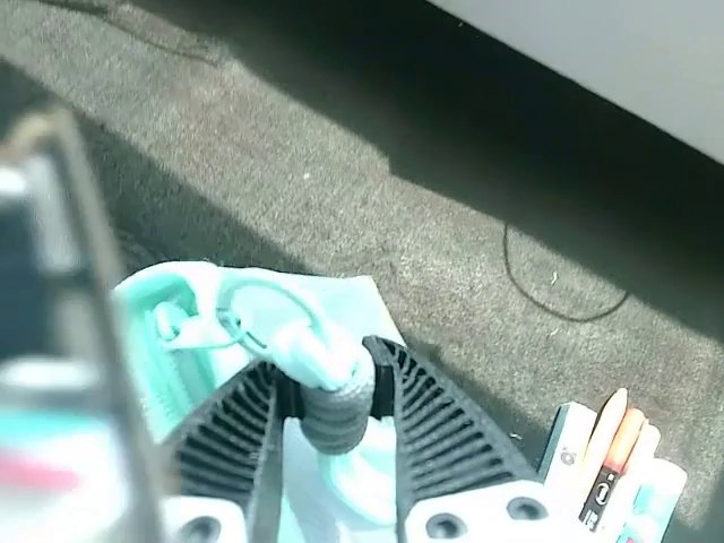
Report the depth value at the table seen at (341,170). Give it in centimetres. 37.6 centimetres.
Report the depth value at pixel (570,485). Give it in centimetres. 29.8 centimetres.
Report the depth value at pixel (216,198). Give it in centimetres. 36.2 centimetres.
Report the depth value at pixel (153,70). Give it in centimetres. 39.3 centimetres.
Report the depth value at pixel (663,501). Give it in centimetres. 29.3 centimetres.
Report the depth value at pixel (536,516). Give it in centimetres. 7.8 centimetres.
